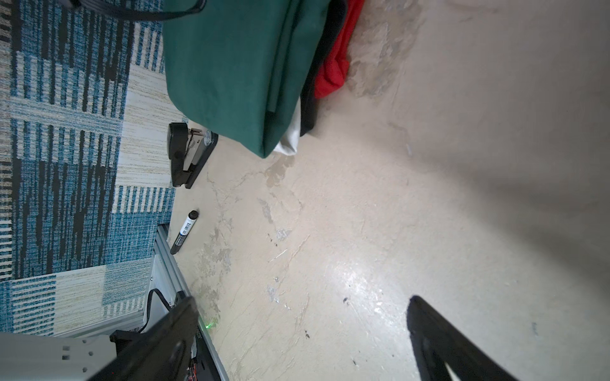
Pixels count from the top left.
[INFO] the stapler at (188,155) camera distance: 0.383 m
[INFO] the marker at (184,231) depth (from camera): 0.430 m
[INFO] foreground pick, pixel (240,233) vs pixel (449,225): pixel (449,225)
